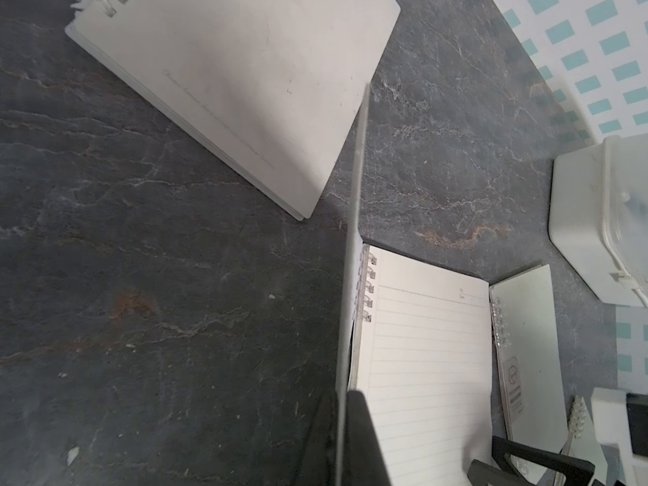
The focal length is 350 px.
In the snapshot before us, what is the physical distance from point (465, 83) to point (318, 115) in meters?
0.225

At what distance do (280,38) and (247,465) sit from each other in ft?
0.803

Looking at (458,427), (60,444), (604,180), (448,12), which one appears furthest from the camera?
(604,180)

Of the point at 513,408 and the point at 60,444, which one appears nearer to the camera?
the point at 60,444

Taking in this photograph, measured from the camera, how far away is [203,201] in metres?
0.194

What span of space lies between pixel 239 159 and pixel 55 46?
0.094m

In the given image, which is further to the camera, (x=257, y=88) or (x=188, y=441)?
(x=257, y=88)

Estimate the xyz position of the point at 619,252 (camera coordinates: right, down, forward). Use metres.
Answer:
(0.382, 0.011, 0.437)

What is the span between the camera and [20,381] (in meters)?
0.146

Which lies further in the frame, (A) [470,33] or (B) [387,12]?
(A) [470,33]

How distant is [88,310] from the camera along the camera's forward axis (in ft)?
0.524

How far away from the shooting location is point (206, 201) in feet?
0.638

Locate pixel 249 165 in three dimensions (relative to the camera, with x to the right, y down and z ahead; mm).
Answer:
(-44, -44, 205)

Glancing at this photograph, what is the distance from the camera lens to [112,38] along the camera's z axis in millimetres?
164

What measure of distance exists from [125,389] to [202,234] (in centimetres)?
7.6

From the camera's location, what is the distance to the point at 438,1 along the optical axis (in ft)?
1.149

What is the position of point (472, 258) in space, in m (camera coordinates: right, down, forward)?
(0.155, 0.014, 0.357)

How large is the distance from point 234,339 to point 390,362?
12.9 centimetres

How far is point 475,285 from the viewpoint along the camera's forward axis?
1.158ft

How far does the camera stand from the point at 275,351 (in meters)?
0.214

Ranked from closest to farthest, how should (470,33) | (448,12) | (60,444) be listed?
1. (60,444)
2. (448,12)
3. (470,33)

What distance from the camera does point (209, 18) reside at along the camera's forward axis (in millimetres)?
198

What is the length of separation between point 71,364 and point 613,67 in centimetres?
72.0
